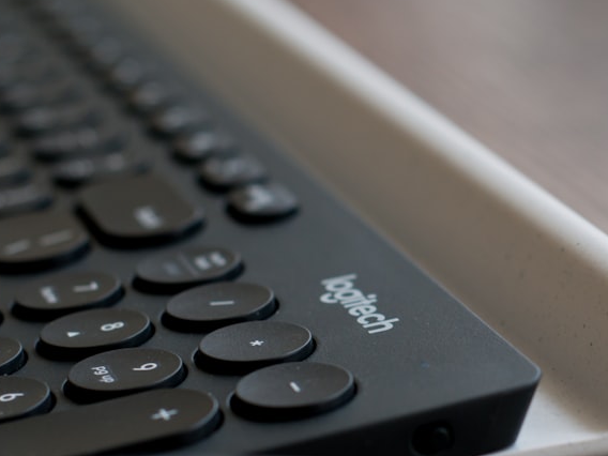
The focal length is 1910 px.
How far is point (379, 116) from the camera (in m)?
0.313
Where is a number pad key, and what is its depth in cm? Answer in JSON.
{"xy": [253, 346], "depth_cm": 23.3}
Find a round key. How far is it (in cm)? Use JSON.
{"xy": [292, 391], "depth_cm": 22.1}
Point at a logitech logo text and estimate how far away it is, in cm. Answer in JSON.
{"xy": [356, 303], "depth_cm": 24.9}
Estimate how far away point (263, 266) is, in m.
0.263
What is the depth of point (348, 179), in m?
0.313
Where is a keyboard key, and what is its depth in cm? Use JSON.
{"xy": [138, 211], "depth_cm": 28.2}
